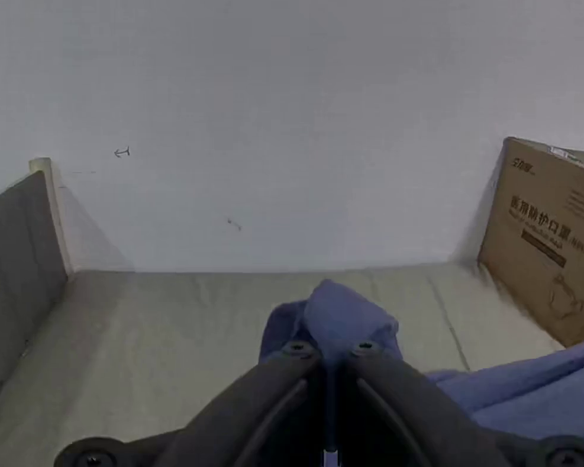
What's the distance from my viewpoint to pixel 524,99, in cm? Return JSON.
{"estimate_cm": 92.8}
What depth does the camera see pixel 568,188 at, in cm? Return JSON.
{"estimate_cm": 74.6}
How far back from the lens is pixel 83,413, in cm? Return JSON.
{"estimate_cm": 56.4}
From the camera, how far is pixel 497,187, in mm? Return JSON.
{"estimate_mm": 1079}
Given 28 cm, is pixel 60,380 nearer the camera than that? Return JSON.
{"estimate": false}
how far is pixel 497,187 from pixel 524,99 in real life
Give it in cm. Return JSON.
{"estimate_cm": 34.6}
